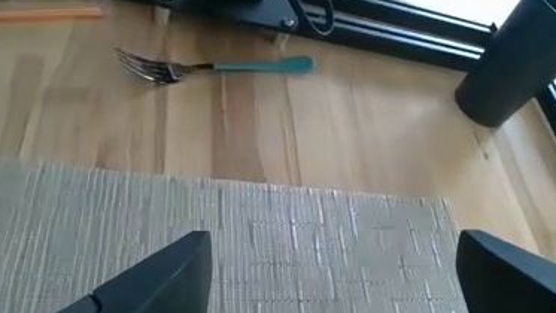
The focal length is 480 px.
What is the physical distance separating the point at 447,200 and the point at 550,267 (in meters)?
0.330

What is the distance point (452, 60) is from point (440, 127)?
0.099m

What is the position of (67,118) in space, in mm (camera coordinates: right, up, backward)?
(-141, 25, -331)

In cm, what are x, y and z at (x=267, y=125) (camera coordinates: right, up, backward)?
(-0.8, 2.4, -38.5)

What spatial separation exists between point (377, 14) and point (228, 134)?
24.4 cm

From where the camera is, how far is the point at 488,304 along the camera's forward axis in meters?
0.091

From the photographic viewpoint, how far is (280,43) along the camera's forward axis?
1.463 ft

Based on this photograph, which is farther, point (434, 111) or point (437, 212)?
point (434, 111)

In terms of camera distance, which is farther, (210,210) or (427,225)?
(427,225)

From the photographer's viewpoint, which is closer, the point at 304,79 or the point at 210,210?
the point at 210,210

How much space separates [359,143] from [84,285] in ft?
0.776

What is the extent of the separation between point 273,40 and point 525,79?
0.230 metres

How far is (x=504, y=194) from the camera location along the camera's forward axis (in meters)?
0.426

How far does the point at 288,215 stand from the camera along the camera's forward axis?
34.0cm

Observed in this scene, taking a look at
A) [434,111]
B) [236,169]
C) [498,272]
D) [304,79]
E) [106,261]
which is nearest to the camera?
[498,272]

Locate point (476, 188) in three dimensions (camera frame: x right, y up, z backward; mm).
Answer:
(174, -28, -418)

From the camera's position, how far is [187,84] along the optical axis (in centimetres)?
38.4

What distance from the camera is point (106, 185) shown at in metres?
0.310

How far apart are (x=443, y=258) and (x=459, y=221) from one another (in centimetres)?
4.3

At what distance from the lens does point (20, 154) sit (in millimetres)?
305

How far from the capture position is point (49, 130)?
321 mm

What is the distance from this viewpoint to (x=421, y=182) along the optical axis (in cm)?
40.1

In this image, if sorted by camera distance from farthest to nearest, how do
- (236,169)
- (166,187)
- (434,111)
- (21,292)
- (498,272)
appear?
(434,111) → (236,169) → (166,187) → (21,292) → (498,272)
